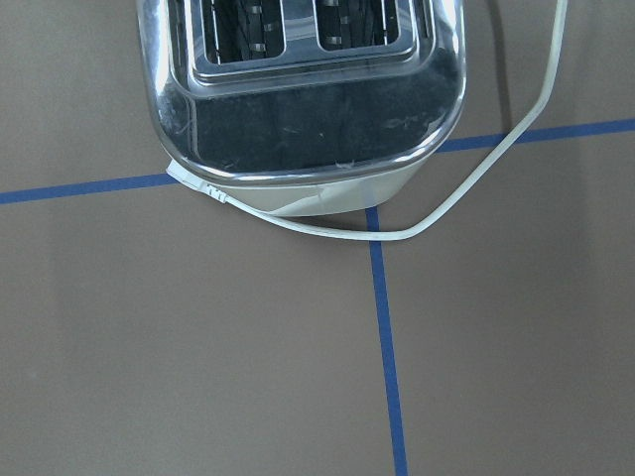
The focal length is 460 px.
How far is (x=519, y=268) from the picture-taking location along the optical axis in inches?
14.80

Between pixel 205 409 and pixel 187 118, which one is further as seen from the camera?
pixel 205 409

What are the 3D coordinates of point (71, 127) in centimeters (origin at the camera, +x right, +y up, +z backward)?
(-21.0, 9.6, -39.3)

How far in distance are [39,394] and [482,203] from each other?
0.403 meters

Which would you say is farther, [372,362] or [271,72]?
[372,362]

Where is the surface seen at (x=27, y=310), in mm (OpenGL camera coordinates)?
(-246, -60, -389)

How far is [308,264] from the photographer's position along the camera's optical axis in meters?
0.381

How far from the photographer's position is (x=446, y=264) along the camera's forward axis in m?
0.379

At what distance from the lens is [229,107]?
20.0 cm

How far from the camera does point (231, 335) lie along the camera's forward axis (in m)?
0.381

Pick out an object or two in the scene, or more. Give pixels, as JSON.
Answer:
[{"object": "white cable", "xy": [437, 213]}]

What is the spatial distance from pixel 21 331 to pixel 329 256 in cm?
26.9

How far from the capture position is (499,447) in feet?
1.216

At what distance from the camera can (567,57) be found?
381mm

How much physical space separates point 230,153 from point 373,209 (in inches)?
7.89

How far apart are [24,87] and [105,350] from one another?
0.237 metres

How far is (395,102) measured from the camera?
0.650ft
